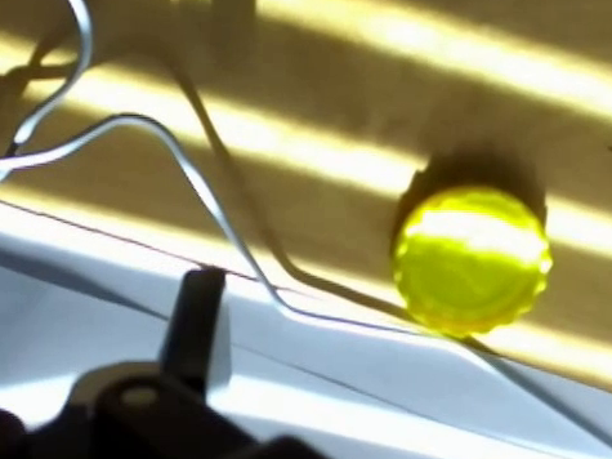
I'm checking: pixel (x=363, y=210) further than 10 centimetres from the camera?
Yes.
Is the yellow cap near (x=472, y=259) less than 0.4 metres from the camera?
Yes.
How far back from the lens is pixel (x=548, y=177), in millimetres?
190 millimetres.
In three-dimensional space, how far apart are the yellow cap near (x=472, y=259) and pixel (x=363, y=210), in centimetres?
2.4 centimetres.
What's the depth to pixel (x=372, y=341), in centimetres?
19.9 centimetres.
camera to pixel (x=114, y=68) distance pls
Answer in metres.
0.176 metres.
